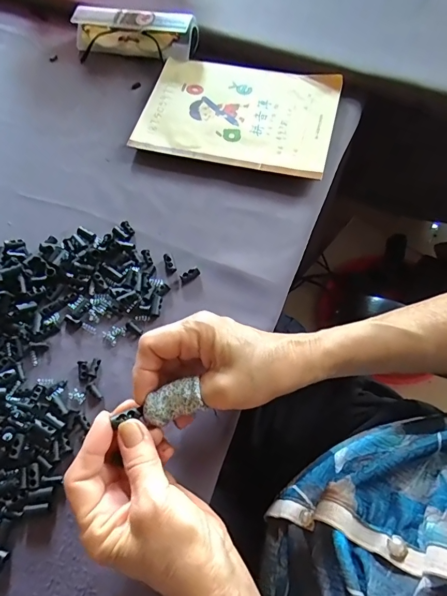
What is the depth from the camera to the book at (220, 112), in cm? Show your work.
Edge pixels: (147, 101), (332, 132)
True span across the view: about 20.6 cm
Apparent span = sqrt((332 - 147)^2 + (132 - 101)^2) = 188 px
Focal length: about 400 px
Depth = focal length * true span / apparent span = 400 * 20.6 / 188 = 43.8 cm
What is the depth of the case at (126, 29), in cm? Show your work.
Edge pixels: (70, 22), (198, 32)
True span across the view: about 15.6 cm
Apparent span = sqrt((198 - 70)^2 + (32 - 22)^2) = 128 px
Depth = focal length * true span / apparent span = 400 * 15.6 / 128 = 48.8 cm
